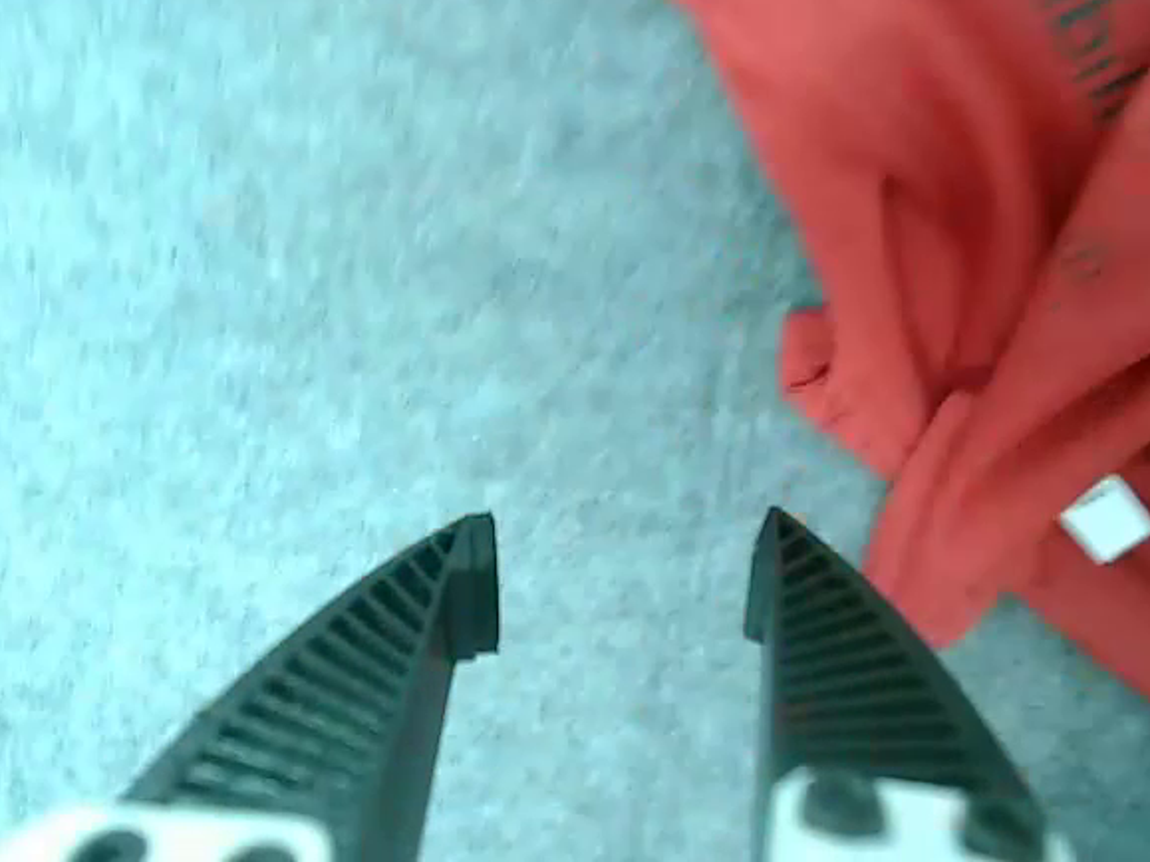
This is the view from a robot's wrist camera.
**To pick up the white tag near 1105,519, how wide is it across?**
2 cm

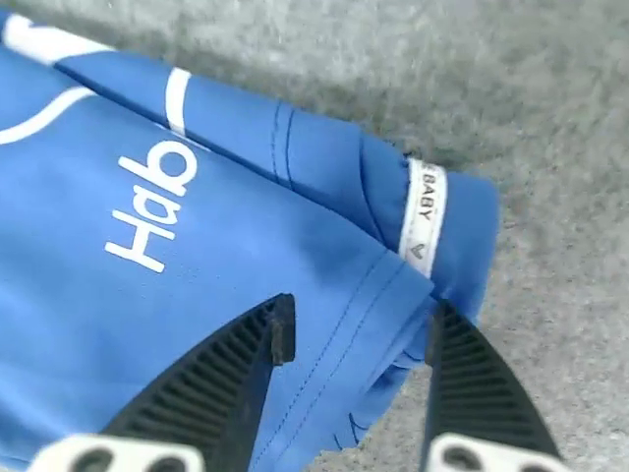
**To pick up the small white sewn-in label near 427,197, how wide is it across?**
1 cm

